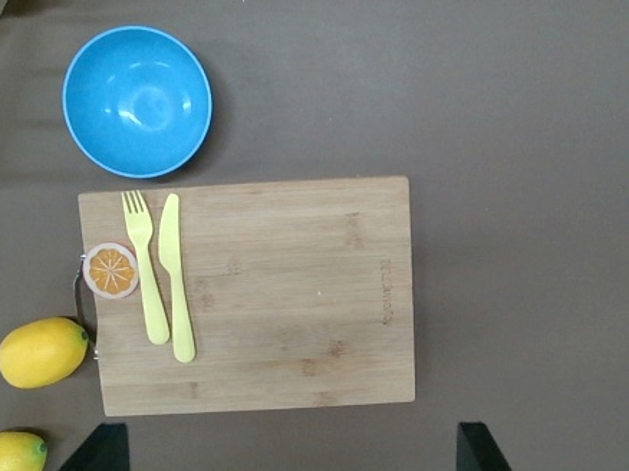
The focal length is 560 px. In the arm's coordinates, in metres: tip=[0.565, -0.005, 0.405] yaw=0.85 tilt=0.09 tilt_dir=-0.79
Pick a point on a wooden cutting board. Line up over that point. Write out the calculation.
Wooden cutting board: at (297, 267)
Going straight down, the gripper lands at: (321, 216)
Gap right in the image ≈ -0.025 m
Gap up in the image ≈ -0.051 m
Image right, in the arm's axes = (cos(yaw), sin(yaw)) = (cos(0.85), sin(0.85)) = (0.660, 0.751)
Image up, in the arm's axes = (-sin(yaw), cos(yaw)) = (-0.751, 0.660)
Move = gap right × image right + gap up × image up = -0.025 × (0.660, 0.751) + (-0.051) × (-0.751, 0.660) = (0.022, -0.052) m
New position = tip + move = (0.565, -0.005) + (0.022, -0.052) = (0.587, -0.057) m
Length of the move = √(0.022² + (-0.052)²) = 0.056 m
Lined up already (within 0.02 m)? 0.056 ≥ 0.02, so no
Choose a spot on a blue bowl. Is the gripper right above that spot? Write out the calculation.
Blue bowl: at (138, 102)
Going straight down, the gripper lands at: (321, 216)
Gap right in the image ≈ -0.174 m
Gap up in the image ≈ 0.116 m
Image right, in the arm's axes = (cos(yaw), sin(yaw)) = (cos(0.85), sin(0.85)) = (0.660, 0.751)
Image up, in the arm's axes = (-sin(yaw), cos(yaw)) = (-0.751, 0.660)
Move = gap right × image right + gap up × image up = -0.174 × (0.660, 0.751) + 0.116 × (-0.751, 0.660) = (-0.202, -0.054) m
New position = tip + move = (0.565, -0.005) + (-0.202, -0.054) = (0.363, -0.059) m
Length of the move = √((-0.202)² + (-0.054)²) = 0.209 m
Lined up (within 0.02 m)? 0.209 ≥ 0.02, so no
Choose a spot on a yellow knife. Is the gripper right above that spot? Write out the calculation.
Yellow knife: at (170, 229)
Going straight down, the gripper lands at: (321, 216)
Gap right in the image ≈ -0.150 m
Gap up in the image ≈ -0.008 m
Image right, in the arm's axes = (cos(yaw), sin(yaw)) = (cos(0.85), sin(0.85)) = (0.660, 0.751)
Image up, in the arm's axes = (-sin(yaw), cos(yaw)) = (-0.751, 0.660)
Move = gap right × image right + gap up × image up = -0.150 × (0.660, 0.751) + (-0.008) × (-0.751, 0.660) = (-0.093, -0.118) m
New position = tip + move = (0.565, -0.005) + (-0.093, -0.118) = (0.472, -0.123) m
Length of the move = √((-0.093)² + (-0.118)²) = 0.150 m
Lined up (within 0.02 m)? 0.150 ≥ 0.02, so no
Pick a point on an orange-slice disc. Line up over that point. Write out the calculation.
Orange-slice disc: at (109, 272)
Going straight down, the gripper lands at: (321, 216)
Gap right in the image ≈ -0.213 m
Gap up in the image ≈ -0.050 m
Image right, in the arm's axes = (cos(yaw), sin(yaw)) = (cos(0.85), sin(0.85)) = (0.660, 0.751)
Image up, in the arm's axes = (-sin(yaw), cos(yaw)) = (-0.751, 0.660)
Move = gap right × image right + gap up × image up = -0.213 × (0.660, 0.751) + (-0.050) × (-0.751, 0.660) = (-0.103, -0.193) m
New position = tip + move = (0.565, -0.005) + (-0.103, -0.193) = (0.462, -0.198) m
Length of the move = √((-0.103)² + (-0.193)²) = 0.219 m
Lined up already (within 0.02 m)? 0.219 ≥ 0.02, so no
